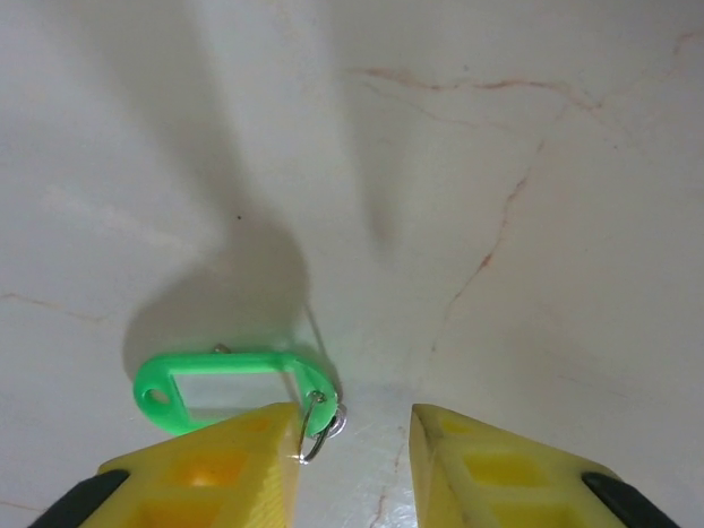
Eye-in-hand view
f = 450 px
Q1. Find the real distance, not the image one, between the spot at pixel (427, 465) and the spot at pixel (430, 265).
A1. About 1.5 inches apart.

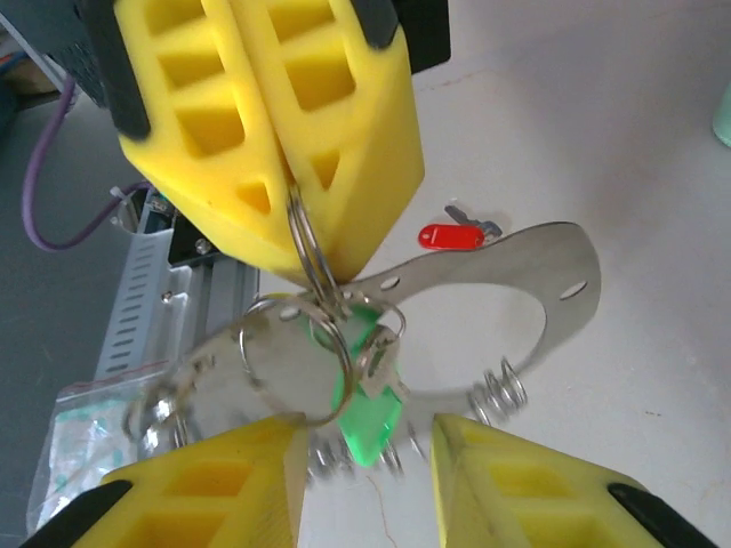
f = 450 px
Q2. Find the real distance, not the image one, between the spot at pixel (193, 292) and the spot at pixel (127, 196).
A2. About 6.8 inches apart.

